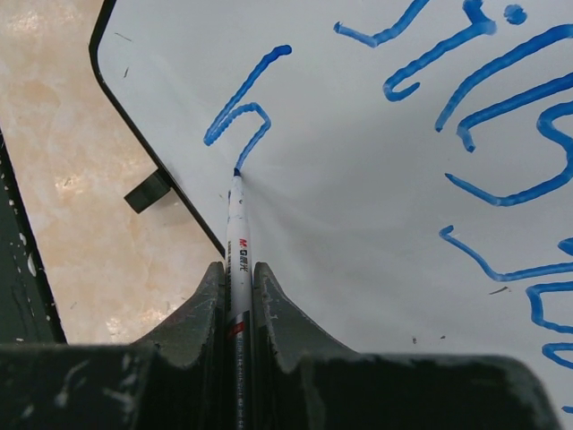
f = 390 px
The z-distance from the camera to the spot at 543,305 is 13.7 centimeters.
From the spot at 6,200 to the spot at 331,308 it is 20.9 centimeters.
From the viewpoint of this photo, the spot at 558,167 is 11.5 centimeters away.
